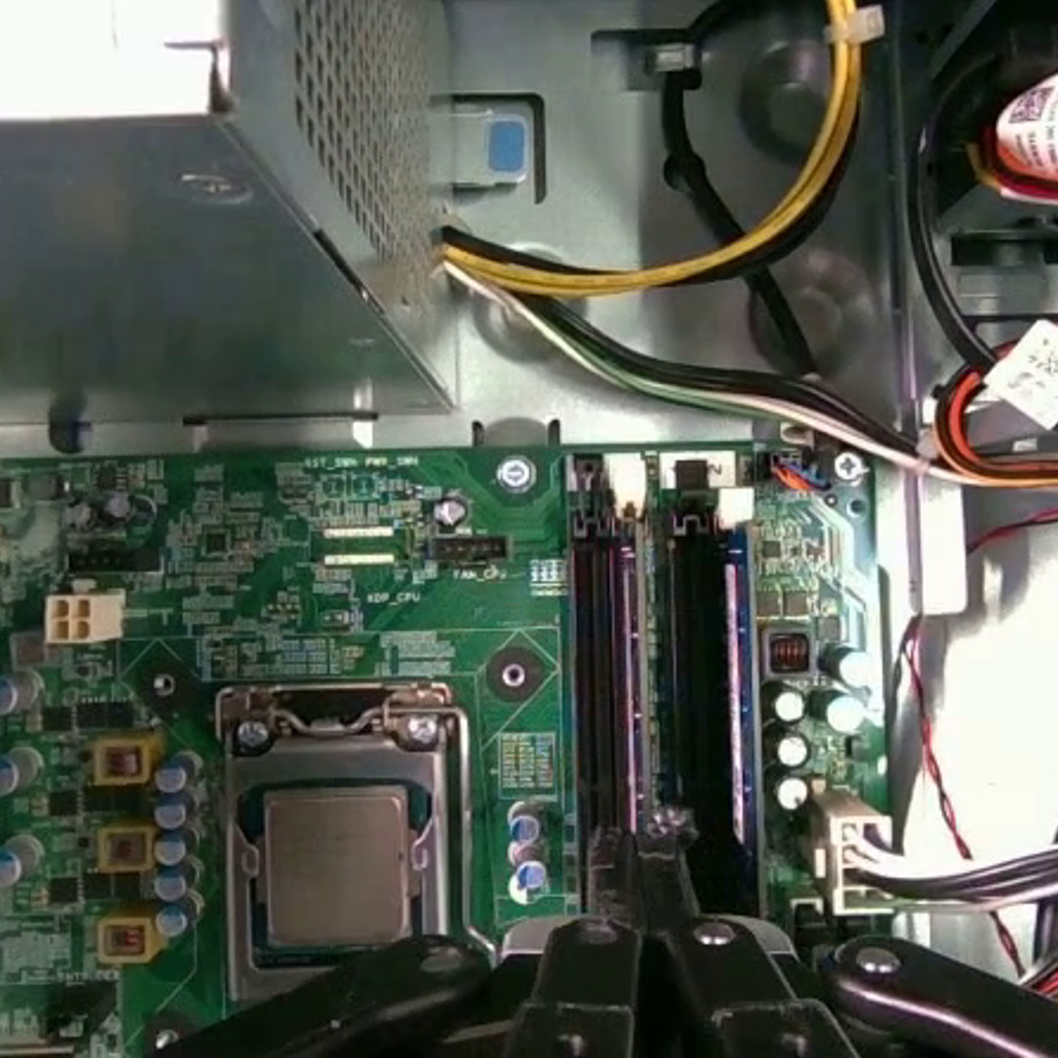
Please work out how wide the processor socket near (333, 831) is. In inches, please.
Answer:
1.2 in
